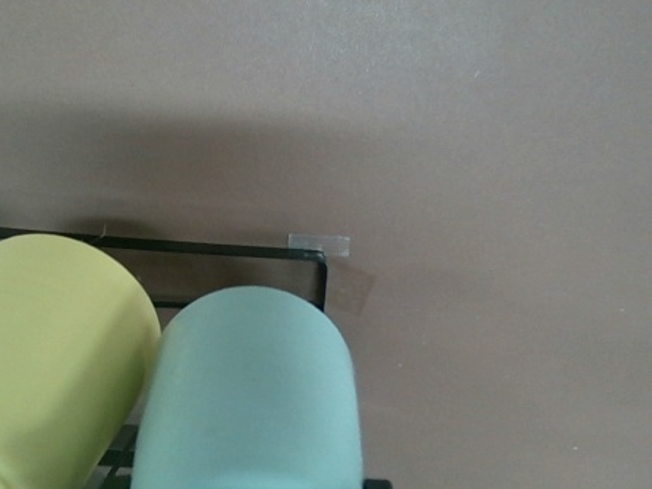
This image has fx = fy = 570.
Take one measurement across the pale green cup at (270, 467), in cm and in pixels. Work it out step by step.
True span ~ 5.8 cm
Endpoints: (134, 467), (362, 467)
Apparent span = 362 - 134 = 228 px
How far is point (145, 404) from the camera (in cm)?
16.7
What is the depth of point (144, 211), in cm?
27.5
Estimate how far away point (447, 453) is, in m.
0.33
